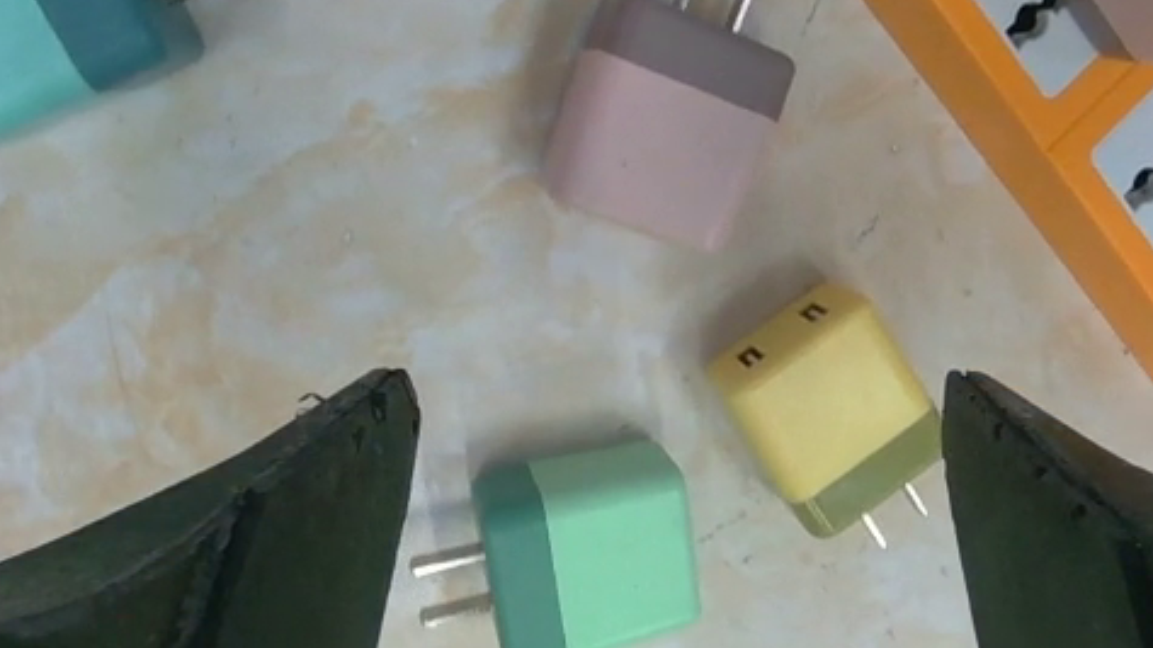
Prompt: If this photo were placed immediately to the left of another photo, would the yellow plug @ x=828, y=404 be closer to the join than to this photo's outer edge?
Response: yes

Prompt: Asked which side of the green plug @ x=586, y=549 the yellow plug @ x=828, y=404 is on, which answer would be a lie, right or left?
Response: left

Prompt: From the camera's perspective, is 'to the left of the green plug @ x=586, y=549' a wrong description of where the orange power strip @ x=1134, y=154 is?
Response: yes

